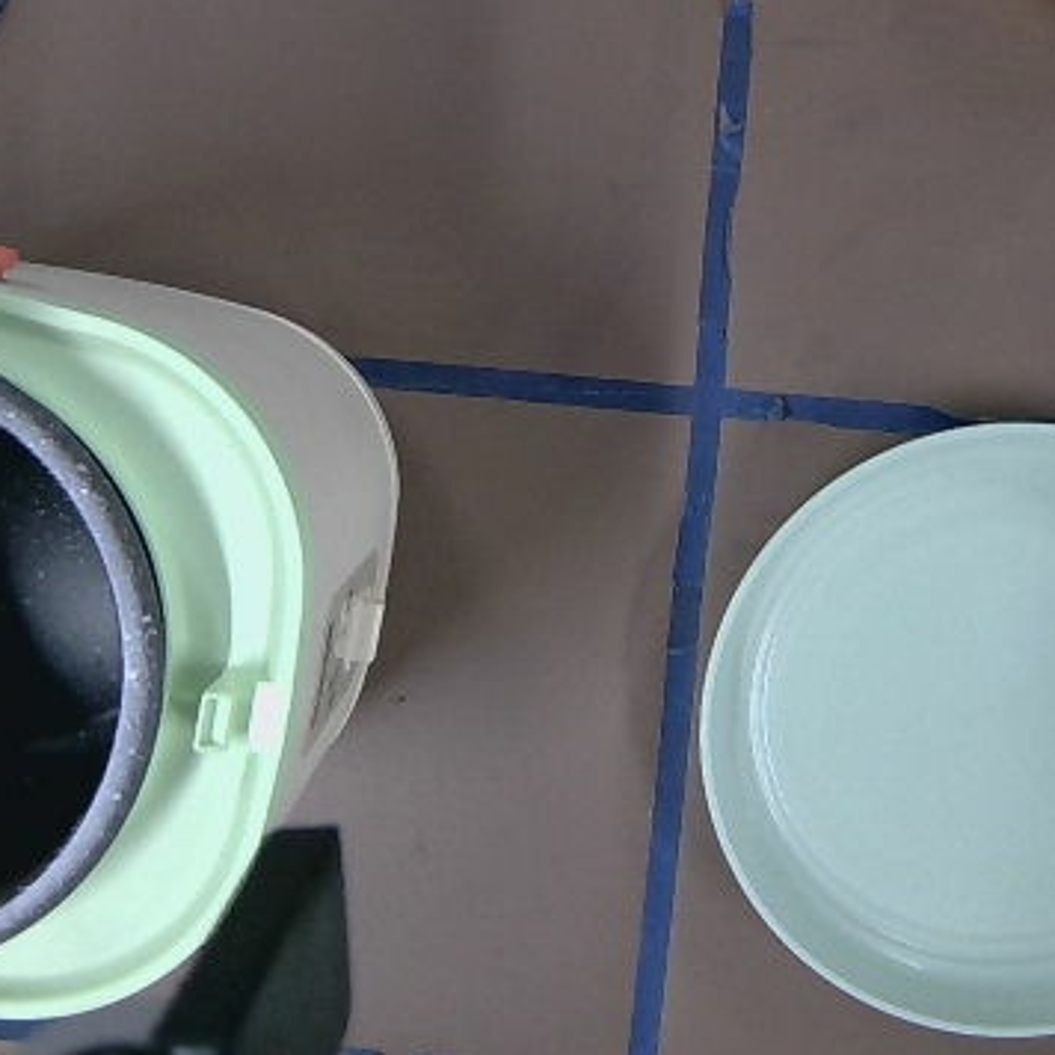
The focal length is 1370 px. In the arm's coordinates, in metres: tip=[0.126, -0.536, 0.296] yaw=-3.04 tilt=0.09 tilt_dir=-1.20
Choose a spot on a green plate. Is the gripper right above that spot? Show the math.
Green plate: pixel (1017, 647)
Spot straight below the gripper: (715, 519)
Offset right in the image ≈ 0.099 m
Offset up in the image ≈ -0.044 m
Image right, in the arm's axes = (cos(yaw), sin(yaw)) = (cos(-3.04), sin(-3.04)) = (-0.995, -0.101)
Image up, in the arm's axes = (-sin(yaw), cos(yaw)) = (0.101, -0.995)
Move = offset right * image right + offset up * image up = 0.099 * (-0.995, -0.101) + (-0.044) * (0.101, -0.995) = (-0.103, 0.034) m
Goal = tip + move = (0.126, -0.536) + (-0.103, 0.034) = (0.023, -0.502) m
Length of the move = sqrt((-0.103)^2 + 0.034^2) = 0.108 m
Lined up (within 0.02 m)? 0.108 >= 0.02, so no
